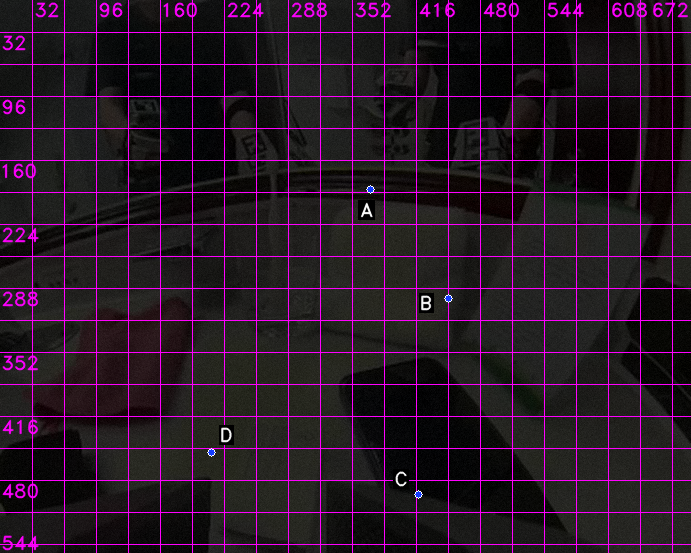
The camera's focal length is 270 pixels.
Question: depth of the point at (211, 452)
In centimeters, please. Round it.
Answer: About 13 cm

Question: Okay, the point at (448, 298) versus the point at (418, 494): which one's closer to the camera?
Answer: The point at (418, 494)

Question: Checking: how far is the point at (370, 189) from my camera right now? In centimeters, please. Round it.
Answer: About 29 cm

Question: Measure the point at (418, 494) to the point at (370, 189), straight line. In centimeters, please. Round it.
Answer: About 26 cm

